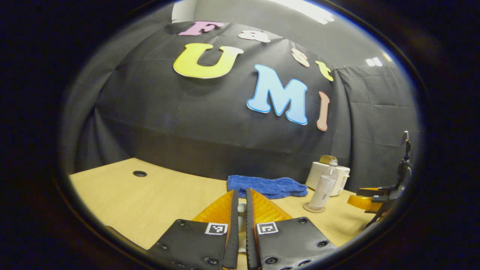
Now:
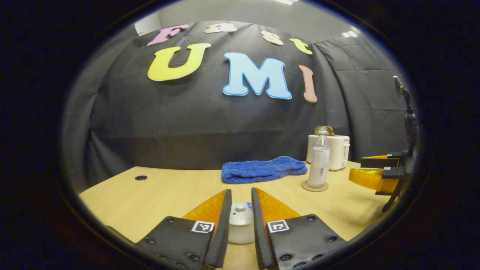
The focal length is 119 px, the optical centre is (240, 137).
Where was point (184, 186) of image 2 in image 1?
[188, 193]
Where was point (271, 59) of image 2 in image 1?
[296, 81]
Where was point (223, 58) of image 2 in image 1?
[252, 69]
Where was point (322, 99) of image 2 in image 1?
[331, 128]
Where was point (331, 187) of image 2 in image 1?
[327, 210]
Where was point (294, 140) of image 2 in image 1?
[299, 164]
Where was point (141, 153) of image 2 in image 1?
[143, 146]
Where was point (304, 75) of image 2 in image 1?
[321, 102]
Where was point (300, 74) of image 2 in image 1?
[318, 101]
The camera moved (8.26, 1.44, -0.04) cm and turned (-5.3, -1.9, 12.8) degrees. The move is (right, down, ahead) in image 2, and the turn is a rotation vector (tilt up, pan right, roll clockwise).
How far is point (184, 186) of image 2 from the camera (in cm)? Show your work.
Match in image 1: (188, 193)
Lens distortion: too large to triangulate
Depth by eye ~ 35.3 cm
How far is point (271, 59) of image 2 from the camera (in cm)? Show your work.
Match in image 1: (296, 81)
Lens distortion: too large to triangulate
Depth by eye ~ 56.8 cm
